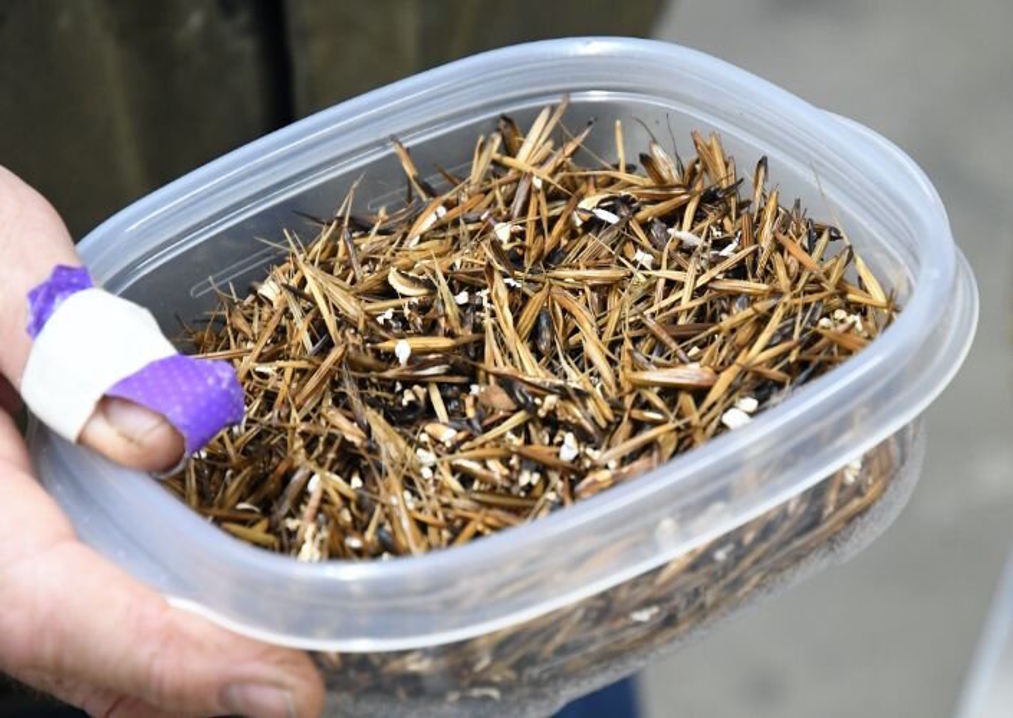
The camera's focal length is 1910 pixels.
The object referred to as the plastic tub lip is roughly 0.15 metres long.
The distance of the white medical tape at 86,356 from the plastic tub lip at 618,499 is about 0.09 metres.
In camera coordinates, the white medical tape has a depth of 0.33 metres.
